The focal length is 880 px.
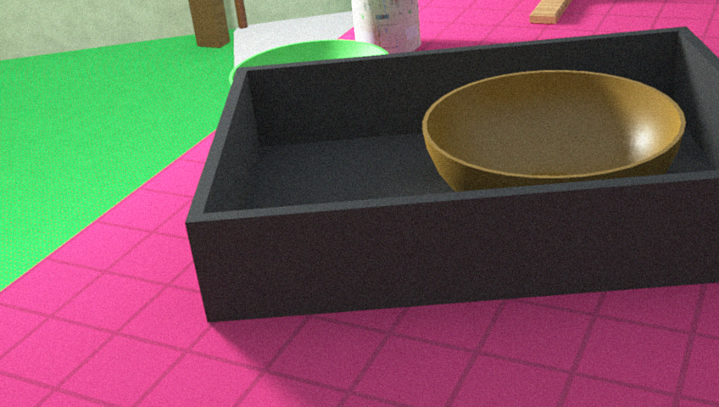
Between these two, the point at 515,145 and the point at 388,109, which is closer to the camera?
the point at 515,145

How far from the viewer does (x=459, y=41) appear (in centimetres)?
98.0

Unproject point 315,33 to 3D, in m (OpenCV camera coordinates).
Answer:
(-0.125, -0.488, 2.532)

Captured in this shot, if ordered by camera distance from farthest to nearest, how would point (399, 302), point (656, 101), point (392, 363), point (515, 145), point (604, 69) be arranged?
1. point (604, 69)
2. point (515, 145)
3. point (656, 101)
4. point (399, 302)
5. point (392, 363)

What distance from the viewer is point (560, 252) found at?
539 millimetres

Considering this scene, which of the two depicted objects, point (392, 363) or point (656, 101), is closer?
point (392, 363)

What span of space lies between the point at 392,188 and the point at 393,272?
15.5 cm

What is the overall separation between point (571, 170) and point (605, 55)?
124 mm

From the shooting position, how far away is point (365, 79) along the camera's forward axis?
2.462ft

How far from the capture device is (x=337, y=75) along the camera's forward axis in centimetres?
74.9

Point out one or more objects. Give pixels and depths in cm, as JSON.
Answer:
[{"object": "bowl", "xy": [551, 131], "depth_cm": 69.9}]

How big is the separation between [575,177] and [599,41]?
0.235 m

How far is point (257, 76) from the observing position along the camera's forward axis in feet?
2.458

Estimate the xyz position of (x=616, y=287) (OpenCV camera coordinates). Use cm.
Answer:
(16.1, 5.3, 55.2)

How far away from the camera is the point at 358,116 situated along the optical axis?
76.7 centimetres

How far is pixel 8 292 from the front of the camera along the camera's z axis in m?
0.619

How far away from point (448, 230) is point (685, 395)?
160 mm

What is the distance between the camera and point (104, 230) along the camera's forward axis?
2.245 ft
